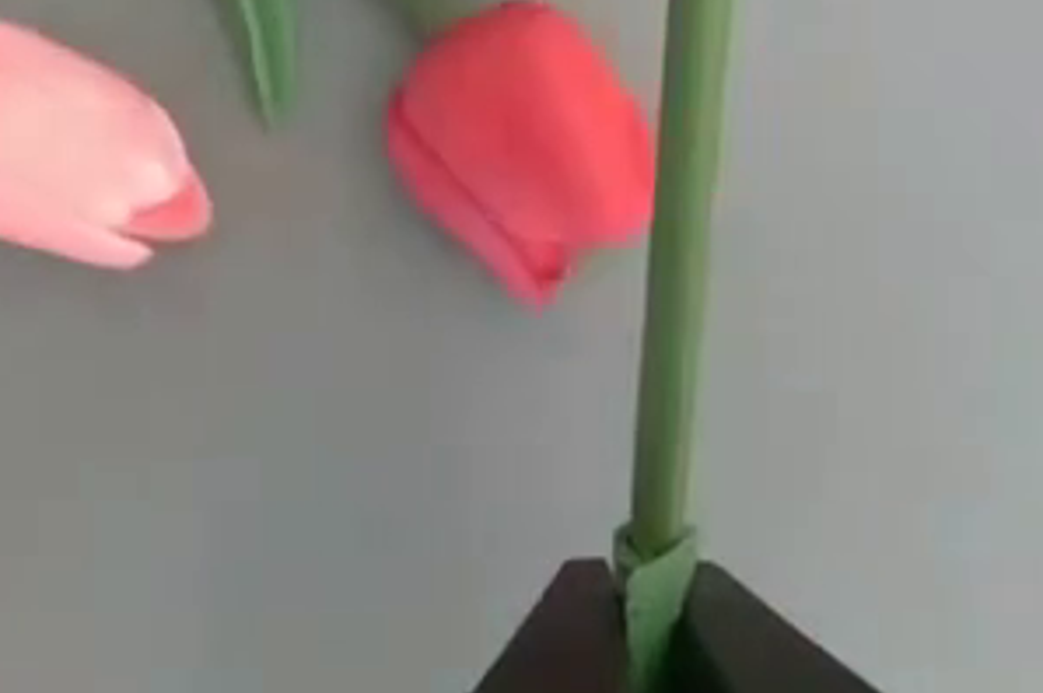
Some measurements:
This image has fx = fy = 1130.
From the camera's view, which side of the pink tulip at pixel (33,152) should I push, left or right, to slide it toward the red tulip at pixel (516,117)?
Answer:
Left
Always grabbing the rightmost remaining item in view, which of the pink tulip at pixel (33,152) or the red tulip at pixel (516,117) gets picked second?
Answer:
The pink tulip
